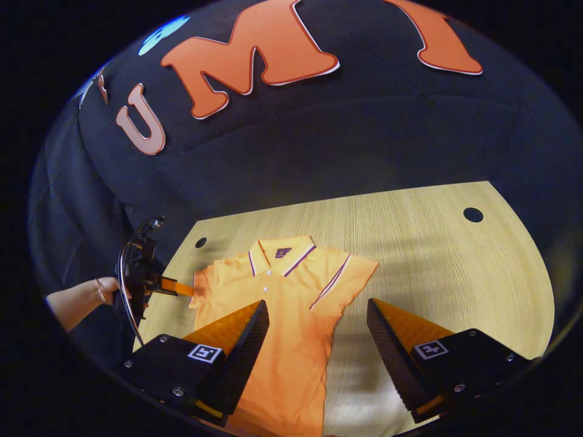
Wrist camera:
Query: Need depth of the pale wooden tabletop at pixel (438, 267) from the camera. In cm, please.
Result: around 27.3 centimetres
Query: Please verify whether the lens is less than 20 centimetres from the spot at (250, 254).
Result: no
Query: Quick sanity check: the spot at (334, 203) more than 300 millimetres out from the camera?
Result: yes
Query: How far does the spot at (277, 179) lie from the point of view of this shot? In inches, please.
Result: around 21.3 inches
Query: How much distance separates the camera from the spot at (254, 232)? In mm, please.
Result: around 581 millimetres
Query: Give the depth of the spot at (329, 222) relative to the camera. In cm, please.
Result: around 49.3 centimetres
